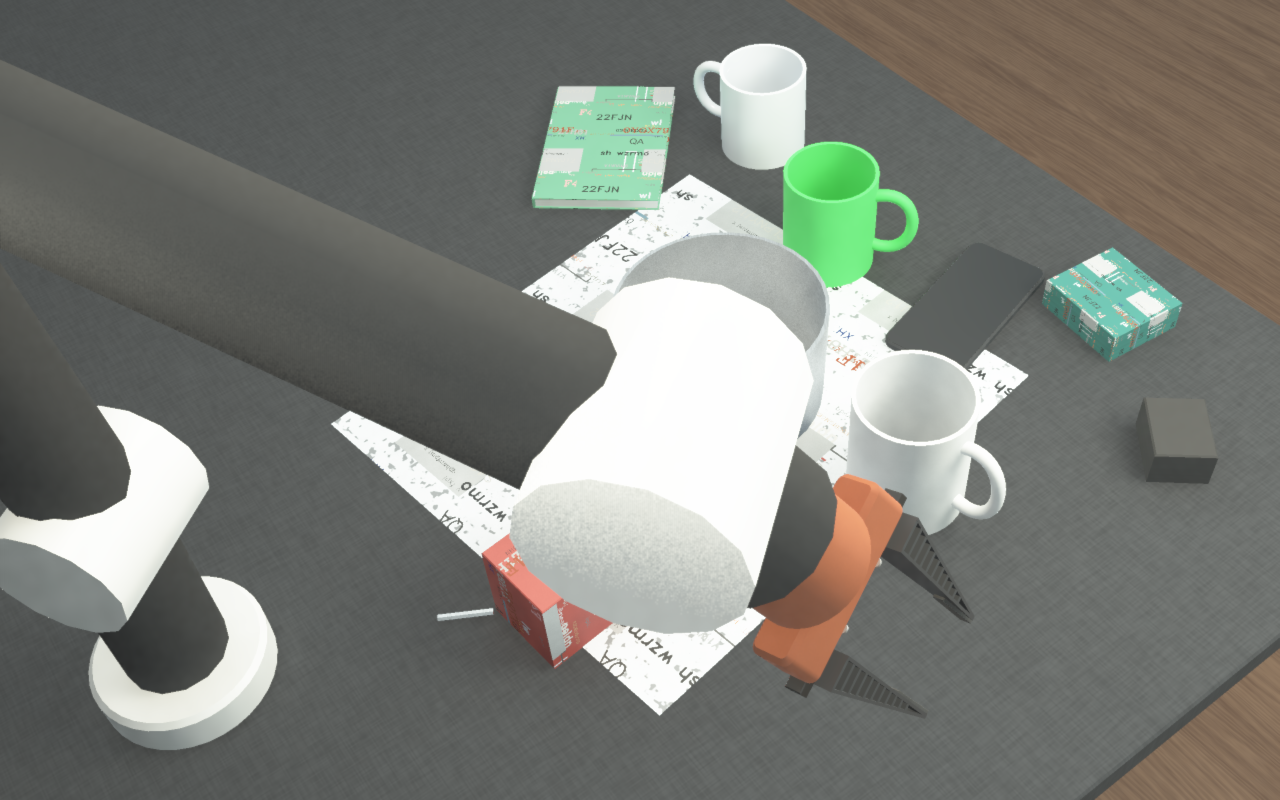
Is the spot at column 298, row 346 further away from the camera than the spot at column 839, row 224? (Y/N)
N
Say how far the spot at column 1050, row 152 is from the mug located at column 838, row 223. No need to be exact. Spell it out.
one thousand two hundred sixty-eight millimetres
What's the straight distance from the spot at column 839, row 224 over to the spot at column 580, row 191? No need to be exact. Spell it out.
two hundred seventy-one millimetres
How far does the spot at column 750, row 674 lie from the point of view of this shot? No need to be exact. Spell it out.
nine hundred sixty-one millimetres
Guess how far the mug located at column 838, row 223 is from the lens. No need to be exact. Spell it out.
one thousand one hundred fifty-two millimetres
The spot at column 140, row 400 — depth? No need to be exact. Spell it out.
one thousand one hundred seventy-six millimetres
